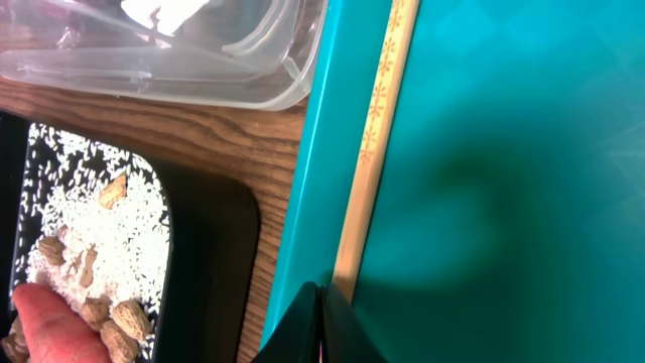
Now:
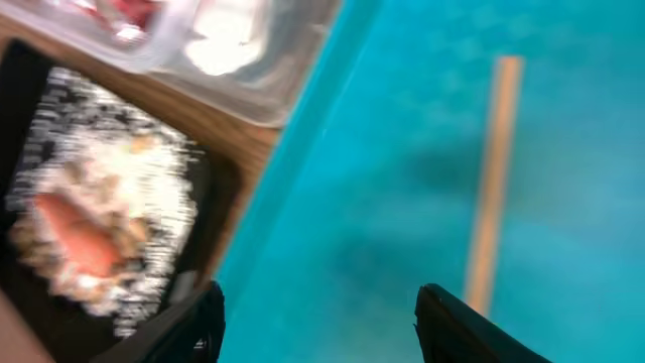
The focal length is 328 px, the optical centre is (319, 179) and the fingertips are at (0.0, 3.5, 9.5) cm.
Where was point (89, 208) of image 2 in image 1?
[72, 295]
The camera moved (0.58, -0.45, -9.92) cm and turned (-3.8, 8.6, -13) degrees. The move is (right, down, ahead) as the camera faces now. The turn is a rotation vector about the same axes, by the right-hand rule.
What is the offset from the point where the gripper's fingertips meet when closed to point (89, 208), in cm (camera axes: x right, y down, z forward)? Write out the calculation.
Match in image 1: (72, 295)
Lens distortion: small
With the camera's turn undone = (72, 295) rotated by (3.8, -8.6, 13) degrees = (-31, 215)
Disparity in x = -31 − 89 = -120 px
Pixels from centre = -31 − 319 = -350 px
Depth = (focal length × move right − pixels from centre × move ahead) / disparity = (328 × 0.58 − (-350) × (-9.92)) / (-120) = (190.24 − 3472) / (-120) = -3281.76 / (-120) = 27.3 cm
Right of the camera ≈ -19.4 cm
Down from the camera ≈ 2.4 cm
Offset = (right, down, depth) − fingertips = (-19.4, 2.4, 27.3) − (0.0, 3.5, 9.5) = (-19.4, -1.1, 17.8) cm
Between the fingers? no
